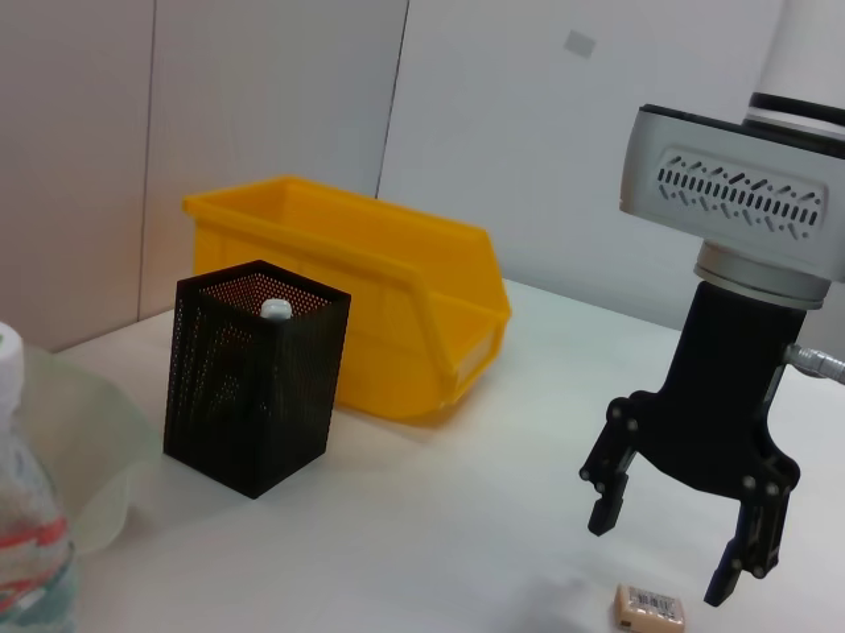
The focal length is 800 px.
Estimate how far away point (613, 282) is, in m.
0.923
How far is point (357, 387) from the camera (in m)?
0.561
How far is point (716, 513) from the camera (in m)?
0.532
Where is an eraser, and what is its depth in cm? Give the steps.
Position in the image: (648, 609)
Edge pixels: (613, 608), (681, 608)
Size in the image = 681 - 613 = 68 px
True size ≈ 3.4 cm
Depth = focal length * true size / size in the image = 800 * 3.4 / 68 = 40.0 cm
